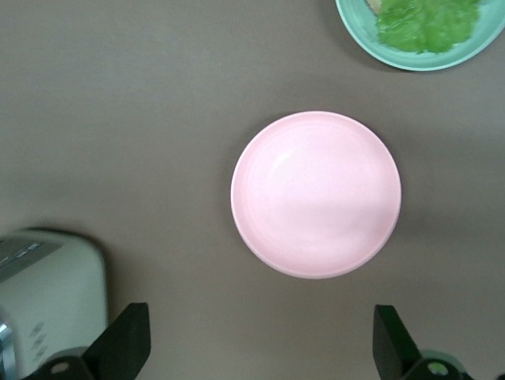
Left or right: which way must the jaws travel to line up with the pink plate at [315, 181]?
For the pink plate at [315, 181], it's right.
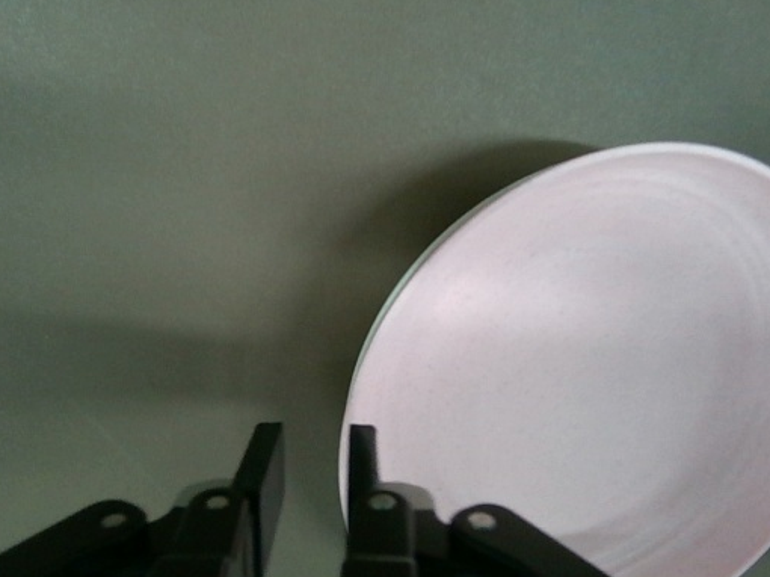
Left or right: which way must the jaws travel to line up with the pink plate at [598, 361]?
For the pink plate at [598, 361], it's right.
